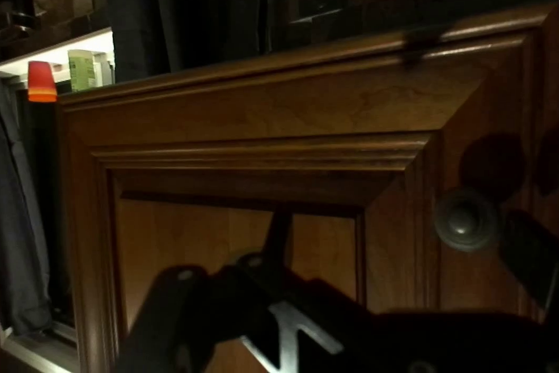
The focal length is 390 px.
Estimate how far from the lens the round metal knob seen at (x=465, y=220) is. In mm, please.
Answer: It's roughly 164 mm from the lens.
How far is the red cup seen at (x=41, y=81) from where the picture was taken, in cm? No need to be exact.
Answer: Around 123 cm.
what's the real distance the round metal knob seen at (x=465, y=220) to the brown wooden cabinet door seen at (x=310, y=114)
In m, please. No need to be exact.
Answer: About 0.11 m apart.
